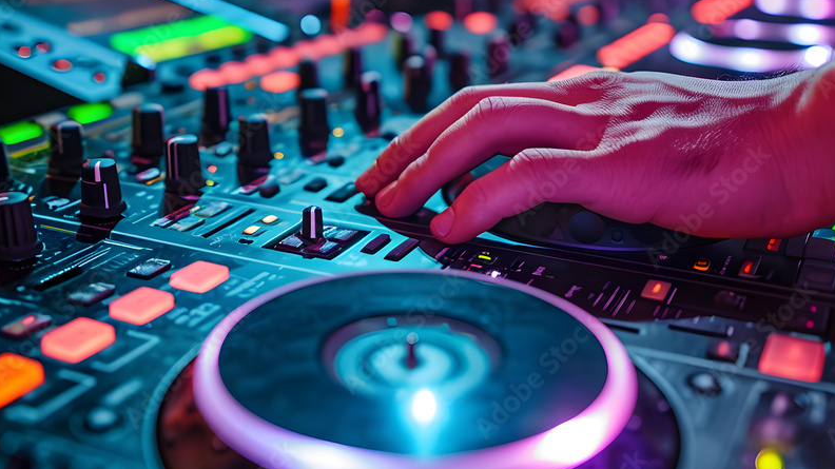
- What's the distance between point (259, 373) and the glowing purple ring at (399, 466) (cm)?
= 6.8
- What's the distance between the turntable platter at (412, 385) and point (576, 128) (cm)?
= 22.9
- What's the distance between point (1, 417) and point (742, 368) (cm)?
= 27.7
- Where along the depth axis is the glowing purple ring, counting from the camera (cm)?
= 34.8
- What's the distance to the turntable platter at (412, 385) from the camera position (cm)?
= 38.3
